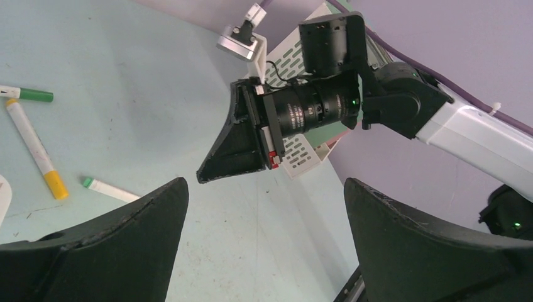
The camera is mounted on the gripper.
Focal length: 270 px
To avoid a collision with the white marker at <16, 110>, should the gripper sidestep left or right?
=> right
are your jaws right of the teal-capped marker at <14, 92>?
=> yes
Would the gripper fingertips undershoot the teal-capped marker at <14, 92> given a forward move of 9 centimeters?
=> yes
